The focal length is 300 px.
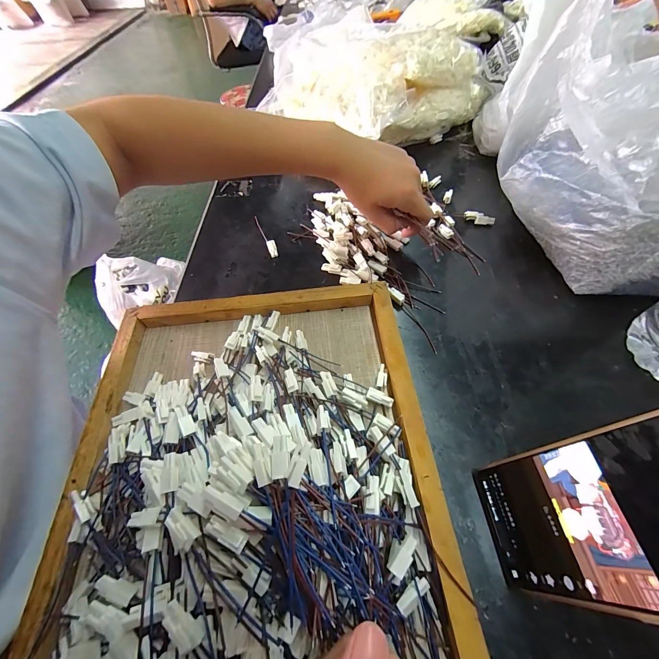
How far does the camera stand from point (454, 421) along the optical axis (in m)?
0.29

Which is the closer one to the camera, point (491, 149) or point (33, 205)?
point (33, 205)

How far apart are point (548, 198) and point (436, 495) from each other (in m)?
0.36

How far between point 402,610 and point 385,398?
0.480 ft

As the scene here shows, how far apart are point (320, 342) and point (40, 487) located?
0.27 m

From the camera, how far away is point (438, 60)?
1.662ft

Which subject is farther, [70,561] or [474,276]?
[474,276]

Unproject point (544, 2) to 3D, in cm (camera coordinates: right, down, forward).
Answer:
(31.9, -48.6, 45.1)

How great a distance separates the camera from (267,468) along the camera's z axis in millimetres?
188

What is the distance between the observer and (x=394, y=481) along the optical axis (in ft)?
0.78

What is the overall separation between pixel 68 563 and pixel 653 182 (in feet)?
1.92

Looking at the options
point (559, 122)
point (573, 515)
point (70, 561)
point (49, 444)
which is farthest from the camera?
point (559, 122)

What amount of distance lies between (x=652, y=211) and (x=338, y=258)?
318 millimetres

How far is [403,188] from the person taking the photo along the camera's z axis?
33.1 cm

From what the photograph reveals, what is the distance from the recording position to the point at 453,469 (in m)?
0.26

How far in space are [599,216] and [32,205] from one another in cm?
52.0

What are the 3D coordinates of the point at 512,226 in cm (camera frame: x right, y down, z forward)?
(27.9, -15.7, 46.2)

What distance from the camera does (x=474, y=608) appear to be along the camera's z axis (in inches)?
7.73

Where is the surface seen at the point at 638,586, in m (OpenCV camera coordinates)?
(0.145, 0.121, 0.142)

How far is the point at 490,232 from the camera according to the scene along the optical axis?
48.6cm

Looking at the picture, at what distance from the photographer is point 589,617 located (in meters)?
0.21

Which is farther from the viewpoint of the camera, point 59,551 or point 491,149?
point 491,149

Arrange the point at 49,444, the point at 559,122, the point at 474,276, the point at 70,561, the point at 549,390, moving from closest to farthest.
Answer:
the point at 70,561, the point at 49,444, the point at 549,390, the point at 559,122, the point at 474,276
